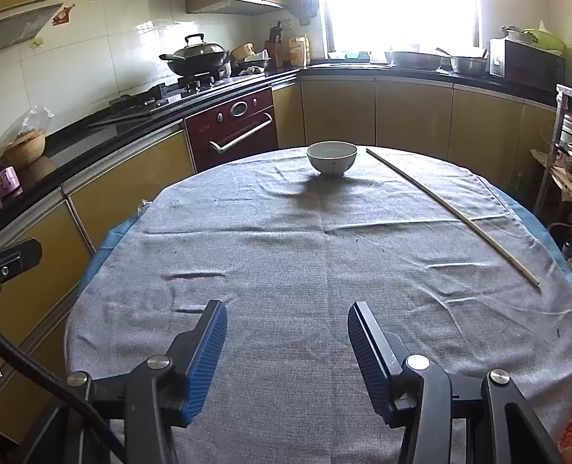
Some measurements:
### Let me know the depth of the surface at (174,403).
It's about 6.7 cm away.

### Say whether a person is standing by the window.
No, nobody is standing by the window.

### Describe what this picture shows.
Two dark gripper fingers reach over a table covered with a grey cloth, which holds a metallic bowl and a long thin stick, in a kitchen with dark counters, olive-yellow cabinets and a bright window.

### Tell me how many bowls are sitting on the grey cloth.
There is one bowl on the grey cloth.

